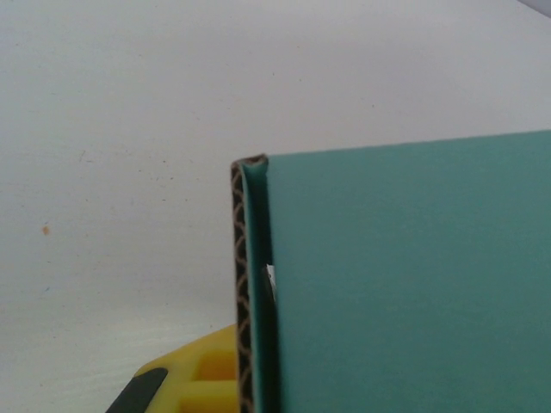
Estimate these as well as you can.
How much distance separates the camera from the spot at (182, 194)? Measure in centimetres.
16.9
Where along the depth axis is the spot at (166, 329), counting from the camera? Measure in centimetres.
15.0
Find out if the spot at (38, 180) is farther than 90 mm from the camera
Yes.
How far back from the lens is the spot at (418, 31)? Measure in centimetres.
30.3
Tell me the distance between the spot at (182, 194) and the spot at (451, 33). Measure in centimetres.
31.7
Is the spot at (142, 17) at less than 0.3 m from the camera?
Yes.
